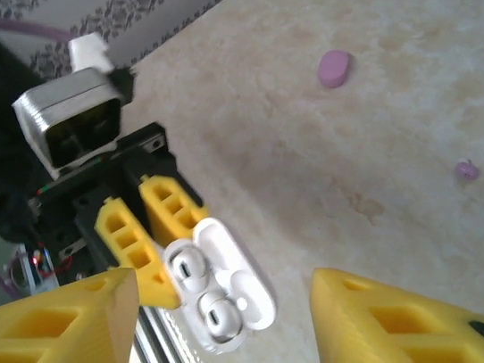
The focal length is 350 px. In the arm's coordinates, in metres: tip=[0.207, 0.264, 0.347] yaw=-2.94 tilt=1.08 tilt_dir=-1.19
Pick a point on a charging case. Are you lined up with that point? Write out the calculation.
Charging case: pixel (233, 277)
Where the gripper would land, going straight down: (323, 362)
Offset right in the image ≈ -0.020 m
Offset up in the image ≈ 0.023 m
Image right, in the arm's axes = (cos(yaw), sin(yaw)) = (cos(-2.94), sin(-2.94)) = (-0.980, -0.200)
Image up, in the arm's axes = (-sin(yaw), cos(yaw)) = (0.200, -0.980)
Move = offset right × image right + offset up × image up = -0.020 × (-0.980, -0.200) + 0.023 × (0.200, -0.980) = (0.024, -0.019) m
Target = tip + move = (0.207, 0.264) + (0.024, -0.019) = (0.231, 0.245) m
Length of the move = √(0.024² + (-0.019)²) = 0.031 m
Lined up (within 0.02 m)? 0.031 ≥ 0.02, so no
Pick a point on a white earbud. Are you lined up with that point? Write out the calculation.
White earbud: pixel (189, 264)
Where the gripper would land, going straight down: (323, 362)
Offset right in the image ≈ -0.039 m
Offset up in the image ≈ 0.029 m
Image right, in the arm's axes = (cos(yaw), sin(yaw)) = (cos(-2.94), sin(-2.94)) = (-0.980, -0.200)
Image up, in the arm's axes = (-sin(yaw), cos(yaw)) = (0.200, -0.980)
Move = offset right × image right + offset up × image up = -0.039 × (-0.980, -0.200) + 0.029 × (0.200, -0.980) = (0.044, -0.021) m
Target = tip + move = (0.207, 0.264) + (0.044, -0.021) = (0.251, 0.243) m
Length of the move = √(0.044² + (-0.021)²) = 0.049 m
Lined up (within 0.02 m)? 0.049 ≥ 0.02, so no
